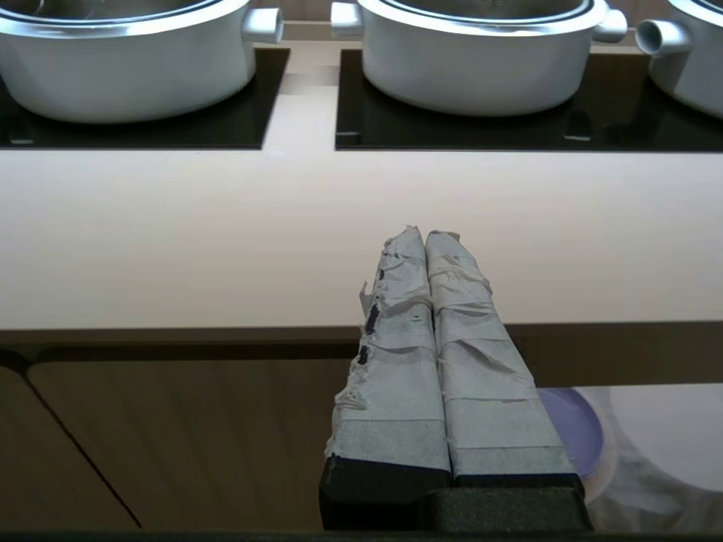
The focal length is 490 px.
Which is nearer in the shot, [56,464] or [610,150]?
[56,464]

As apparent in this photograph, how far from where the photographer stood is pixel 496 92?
58.9cm

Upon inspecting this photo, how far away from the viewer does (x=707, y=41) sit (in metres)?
0.590

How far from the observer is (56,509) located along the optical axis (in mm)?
559

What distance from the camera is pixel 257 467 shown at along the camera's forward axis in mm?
493

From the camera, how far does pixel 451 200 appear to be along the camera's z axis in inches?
19.19

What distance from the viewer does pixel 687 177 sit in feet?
1.713

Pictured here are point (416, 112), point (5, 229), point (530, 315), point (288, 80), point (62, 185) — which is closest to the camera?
point (530, 315)

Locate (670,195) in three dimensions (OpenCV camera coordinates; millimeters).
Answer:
(323, -79, 496)

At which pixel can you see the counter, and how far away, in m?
[127, 232], 0.451 m

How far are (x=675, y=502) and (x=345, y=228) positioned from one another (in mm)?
646

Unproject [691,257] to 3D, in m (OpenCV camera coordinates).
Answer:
(0.294, -0.012, 0.421)

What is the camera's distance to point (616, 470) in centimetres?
70.0

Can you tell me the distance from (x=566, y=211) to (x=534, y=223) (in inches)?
1.62

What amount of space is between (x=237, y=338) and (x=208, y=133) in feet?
1.051

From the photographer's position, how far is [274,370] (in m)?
0.387

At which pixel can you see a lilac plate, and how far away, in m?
[578,430], 0.736 m

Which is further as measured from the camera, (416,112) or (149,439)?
(416,112)

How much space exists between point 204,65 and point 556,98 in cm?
44.2
